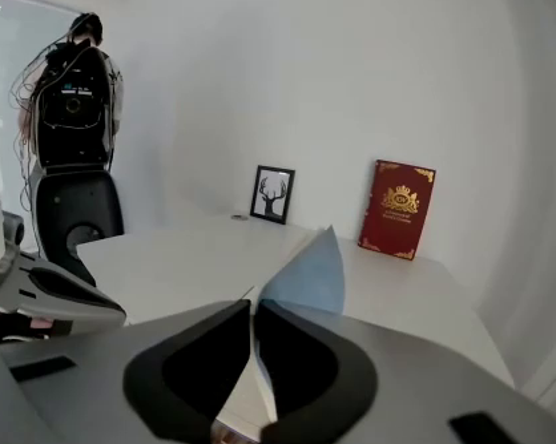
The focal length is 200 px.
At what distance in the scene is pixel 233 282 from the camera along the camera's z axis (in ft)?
1.13

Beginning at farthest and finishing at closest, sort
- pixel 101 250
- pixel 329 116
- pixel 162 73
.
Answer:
pixel 162 73 → pixel 329 116 → pixel 101 250

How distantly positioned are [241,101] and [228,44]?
0.32 metres

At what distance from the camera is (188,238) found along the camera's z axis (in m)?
0.48

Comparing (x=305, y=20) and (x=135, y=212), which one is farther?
(x=135, y=212)

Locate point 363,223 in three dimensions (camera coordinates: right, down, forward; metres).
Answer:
(0.266, 0.009, 0.603)

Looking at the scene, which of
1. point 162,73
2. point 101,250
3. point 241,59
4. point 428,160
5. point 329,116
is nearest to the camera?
point 101,250

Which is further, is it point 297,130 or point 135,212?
point 135,212

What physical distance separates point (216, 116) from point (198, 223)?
1.686 ft

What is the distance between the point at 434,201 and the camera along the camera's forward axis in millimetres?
533

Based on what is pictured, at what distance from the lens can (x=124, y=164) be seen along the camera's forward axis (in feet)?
3.91

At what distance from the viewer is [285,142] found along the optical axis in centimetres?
69.1

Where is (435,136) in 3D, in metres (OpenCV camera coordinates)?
(0.480, -0.244, 0.492)

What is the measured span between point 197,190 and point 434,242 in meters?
0.97

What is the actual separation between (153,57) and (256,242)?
54.69 inches

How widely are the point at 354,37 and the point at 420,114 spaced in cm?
34.6

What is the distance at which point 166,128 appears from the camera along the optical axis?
3.068ft

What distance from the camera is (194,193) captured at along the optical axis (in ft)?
3.01

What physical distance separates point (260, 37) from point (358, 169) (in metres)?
0.68

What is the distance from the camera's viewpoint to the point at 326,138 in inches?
24.84

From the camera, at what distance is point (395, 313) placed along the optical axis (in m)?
0.32

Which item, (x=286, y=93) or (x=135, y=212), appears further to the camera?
(x=135, y=212)

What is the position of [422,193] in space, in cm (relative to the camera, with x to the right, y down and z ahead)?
(41.3, -7.3, 50.9)
